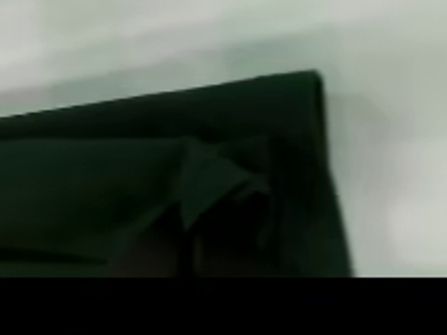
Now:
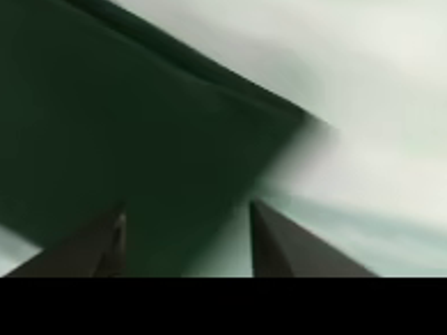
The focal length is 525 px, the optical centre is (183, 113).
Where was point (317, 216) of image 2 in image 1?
out of view
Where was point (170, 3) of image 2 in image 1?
out of view
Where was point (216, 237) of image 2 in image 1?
out of view
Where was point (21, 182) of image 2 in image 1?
out of view
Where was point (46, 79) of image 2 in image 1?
out of view
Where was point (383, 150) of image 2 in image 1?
out of view
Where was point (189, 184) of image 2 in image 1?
out of view
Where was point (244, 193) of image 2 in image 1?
out of view
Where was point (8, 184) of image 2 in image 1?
out of view
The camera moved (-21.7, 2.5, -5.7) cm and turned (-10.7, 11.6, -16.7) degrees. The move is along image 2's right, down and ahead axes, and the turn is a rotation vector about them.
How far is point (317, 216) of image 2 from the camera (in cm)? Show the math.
Same point in image 1: out of view, so can't triangulate
Estimated depth ≈ 30.3 cm
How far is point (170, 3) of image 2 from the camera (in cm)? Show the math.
Same point in image 1: out of view, so can't triangulate
Estimated depth ≈ 30.8 cm
